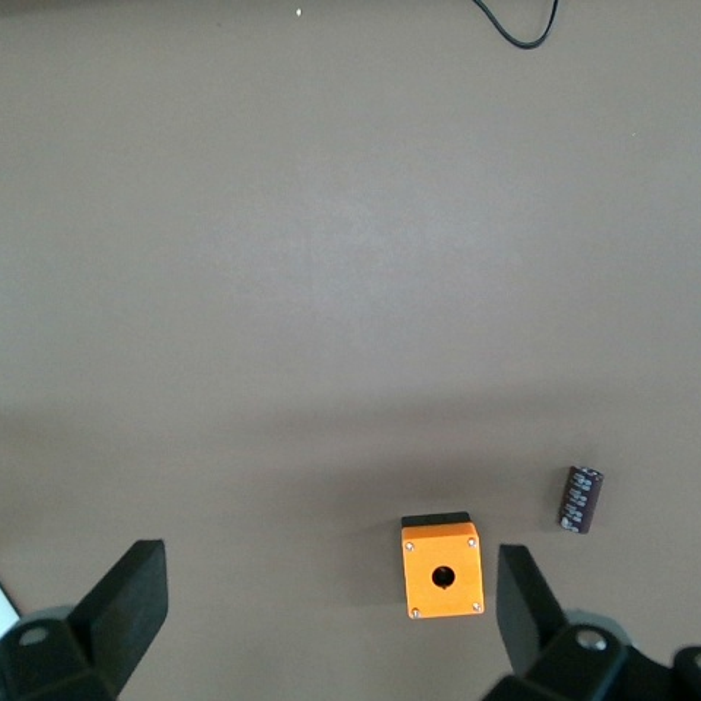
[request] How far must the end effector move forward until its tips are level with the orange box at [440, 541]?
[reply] Around 35.2 centimetres forward.
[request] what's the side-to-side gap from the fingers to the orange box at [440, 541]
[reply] Maybe 7.6 centimetres to the right.
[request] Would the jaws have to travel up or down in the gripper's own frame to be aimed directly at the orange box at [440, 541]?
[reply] It's down in the gripper's frame.
